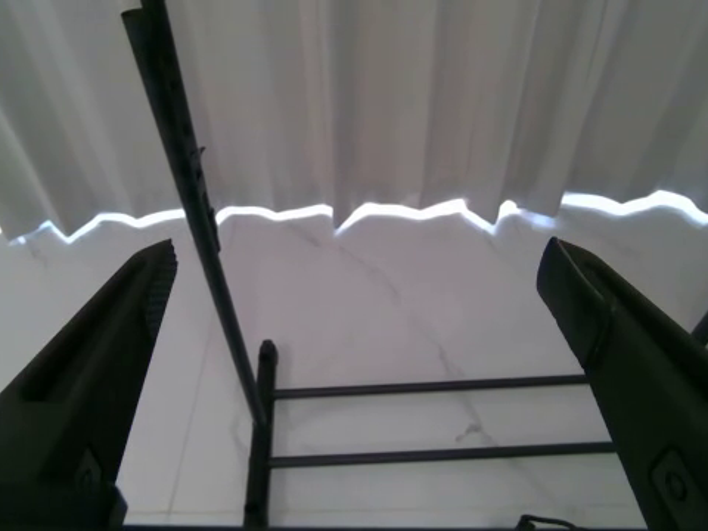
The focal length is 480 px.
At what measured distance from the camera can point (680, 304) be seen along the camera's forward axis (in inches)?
45.59

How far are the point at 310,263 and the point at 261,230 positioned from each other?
208mm

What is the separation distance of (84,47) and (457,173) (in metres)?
1.000

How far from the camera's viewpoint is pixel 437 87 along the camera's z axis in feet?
3.850

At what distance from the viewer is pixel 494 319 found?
112.8 centimetres

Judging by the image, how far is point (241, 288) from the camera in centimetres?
121.2

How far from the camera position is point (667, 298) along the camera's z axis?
1165 mm

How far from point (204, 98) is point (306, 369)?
730 mm

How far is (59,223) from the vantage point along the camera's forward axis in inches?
52.96

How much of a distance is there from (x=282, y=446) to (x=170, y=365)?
331 millimetres

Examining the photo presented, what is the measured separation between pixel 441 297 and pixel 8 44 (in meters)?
1.201

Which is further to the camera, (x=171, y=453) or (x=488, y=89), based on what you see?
(x=488, y=89)

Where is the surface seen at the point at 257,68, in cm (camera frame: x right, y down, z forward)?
(-23.1, -47.4, 113.0)

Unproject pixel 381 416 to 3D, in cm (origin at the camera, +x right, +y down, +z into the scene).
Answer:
(5.5, 30.0, 94.6)

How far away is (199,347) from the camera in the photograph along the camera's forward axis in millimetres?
1079

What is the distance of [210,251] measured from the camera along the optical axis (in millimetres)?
487

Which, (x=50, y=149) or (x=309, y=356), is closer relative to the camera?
(x=309, y=356)

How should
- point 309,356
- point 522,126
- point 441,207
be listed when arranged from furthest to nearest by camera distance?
point 441,207 > point 522,126 > point 309,356

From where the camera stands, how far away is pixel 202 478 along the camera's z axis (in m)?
0.852

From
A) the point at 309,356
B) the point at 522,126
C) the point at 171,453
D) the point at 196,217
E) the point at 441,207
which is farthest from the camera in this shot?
the point at 441,207

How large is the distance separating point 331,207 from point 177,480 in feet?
2.646

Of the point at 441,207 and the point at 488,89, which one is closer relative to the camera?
the point at 488,89

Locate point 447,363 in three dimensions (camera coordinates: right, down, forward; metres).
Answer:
(0.201, 0.211, 1.037)
